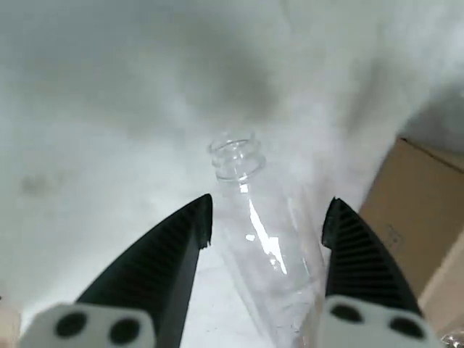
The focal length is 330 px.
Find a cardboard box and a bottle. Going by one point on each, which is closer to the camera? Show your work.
Cardboard box: at (413, 206), depth ≈ 15.3 cm
Bottle: at (278, 279), depth ≈ 18.7 cm
Compare the depths: 15.3 < 18.7
Answer: cardboard box
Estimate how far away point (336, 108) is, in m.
0.15
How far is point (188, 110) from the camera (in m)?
0.14
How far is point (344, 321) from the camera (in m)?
0.07
